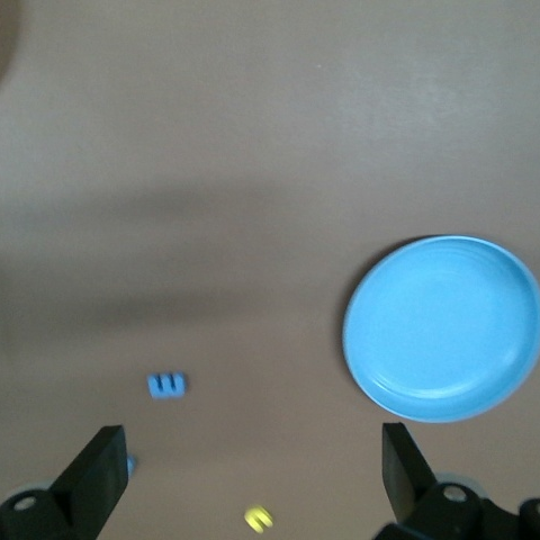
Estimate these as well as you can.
> How far in front of the end effector tip, along its axis, is the blue round plate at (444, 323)?
1: 281 mm
2: 68 mm
3: 33 mm
4: 138 mm
1
> Operator question: is the blue round plate on the right of the gripper?
1: No
2: Yes
2
